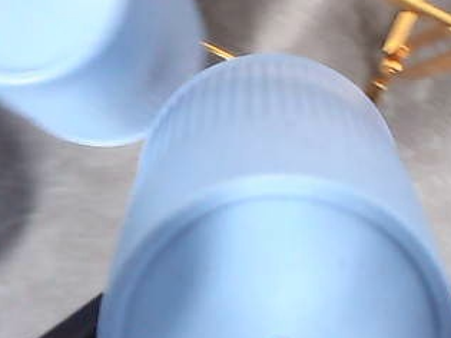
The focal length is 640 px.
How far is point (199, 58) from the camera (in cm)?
25.4
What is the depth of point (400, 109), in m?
0.306
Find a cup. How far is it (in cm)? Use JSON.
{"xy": [279, 328], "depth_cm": 9.8}
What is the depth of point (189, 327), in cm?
9.7
